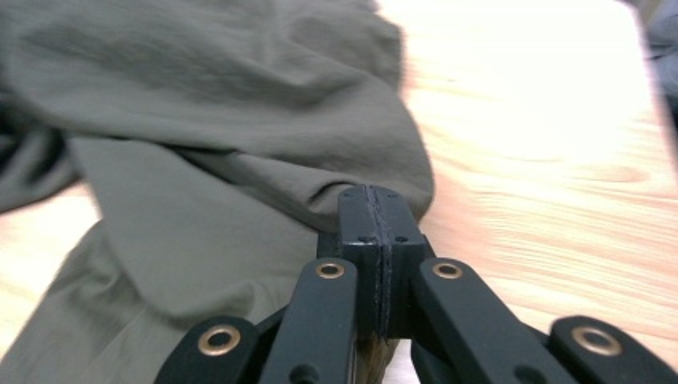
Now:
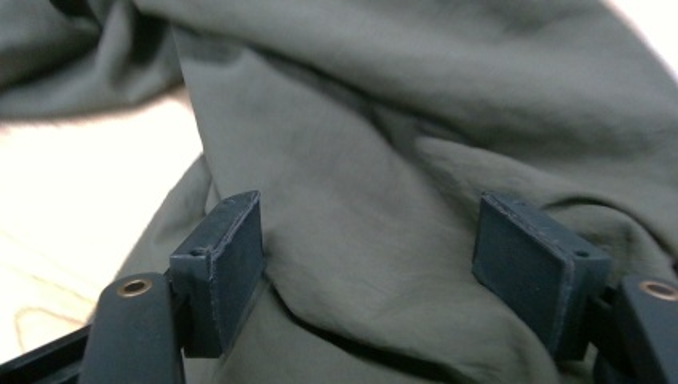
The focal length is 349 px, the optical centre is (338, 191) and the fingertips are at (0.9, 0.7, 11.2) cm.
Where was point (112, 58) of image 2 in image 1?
[29, 165]
